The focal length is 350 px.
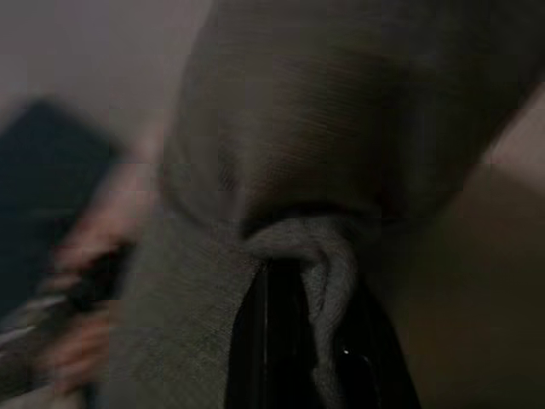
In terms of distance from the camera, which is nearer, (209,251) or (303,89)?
(303,89)

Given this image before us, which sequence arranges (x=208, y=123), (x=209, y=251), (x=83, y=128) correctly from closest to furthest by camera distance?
(x=208, y=123) < (x=209, y=251) < (x=83, y=128)

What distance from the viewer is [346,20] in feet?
0.232

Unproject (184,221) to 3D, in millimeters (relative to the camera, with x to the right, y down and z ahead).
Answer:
(-31, 6, 123)

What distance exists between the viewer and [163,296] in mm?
121

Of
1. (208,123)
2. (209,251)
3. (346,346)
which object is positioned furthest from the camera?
(209,251)

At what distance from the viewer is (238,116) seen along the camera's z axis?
0.079m

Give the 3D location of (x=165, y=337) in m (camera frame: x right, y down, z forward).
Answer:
(-0.035, 0.044, 0.116)

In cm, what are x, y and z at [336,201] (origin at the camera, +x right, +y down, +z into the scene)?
(1.5, -0.1, 8.4)

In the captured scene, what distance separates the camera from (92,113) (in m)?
0.896

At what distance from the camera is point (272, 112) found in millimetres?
74

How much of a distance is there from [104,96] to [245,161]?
3.175ft

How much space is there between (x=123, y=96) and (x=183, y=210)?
880mm

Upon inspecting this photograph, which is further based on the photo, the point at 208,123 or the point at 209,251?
the point at 209,251

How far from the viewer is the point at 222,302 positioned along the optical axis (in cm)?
10.5

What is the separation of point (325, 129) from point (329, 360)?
0.152 ft

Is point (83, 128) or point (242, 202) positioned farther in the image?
point (83, 128)

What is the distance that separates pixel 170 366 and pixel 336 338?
6.8cm

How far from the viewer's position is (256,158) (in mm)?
77

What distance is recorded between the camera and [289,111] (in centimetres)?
7.2

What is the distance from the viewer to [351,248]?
77 mm

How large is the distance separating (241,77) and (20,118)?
1.104m

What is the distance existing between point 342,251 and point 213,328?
0.053m
